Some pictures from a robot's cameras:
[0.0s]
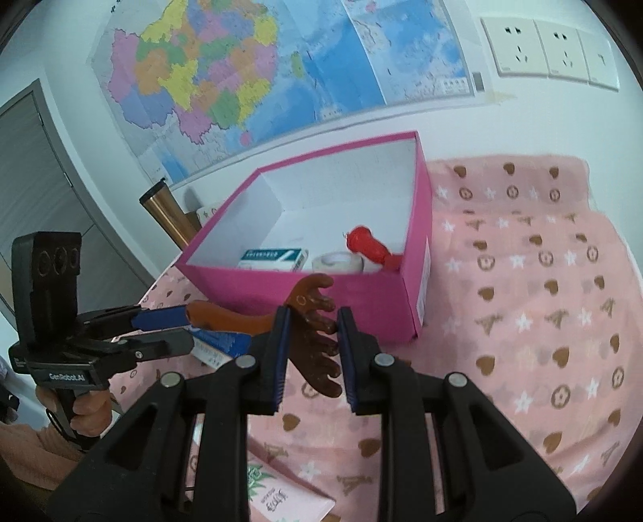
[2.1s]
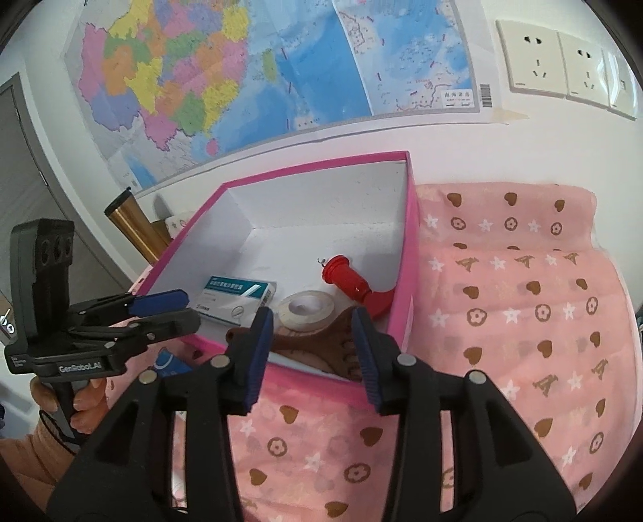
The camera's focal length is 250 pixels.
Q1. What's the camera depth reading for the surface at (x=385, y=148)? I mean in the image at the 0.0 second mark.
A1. around 31.6 cm

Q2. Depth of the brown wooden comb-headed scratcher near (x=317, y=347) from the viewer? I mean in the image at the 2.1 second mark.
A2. around 20.7 cm

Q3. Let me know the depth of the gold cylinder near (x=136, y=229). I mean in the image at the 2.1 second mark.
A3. around 45.8 cm

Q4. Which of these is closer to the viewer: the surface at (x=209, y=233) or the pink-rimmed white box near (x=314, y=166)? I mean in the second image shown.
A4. the pink-rimmed white box near (x=314, y=166)

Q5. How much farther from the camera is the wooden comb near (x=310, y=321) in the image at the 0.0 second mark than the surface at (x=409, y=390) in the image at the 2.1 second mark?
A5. 5.5 cm

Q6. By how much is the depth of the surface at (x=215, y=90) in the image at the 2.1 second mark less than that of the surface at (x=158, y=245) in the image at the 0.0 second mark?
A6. 79.9 cm

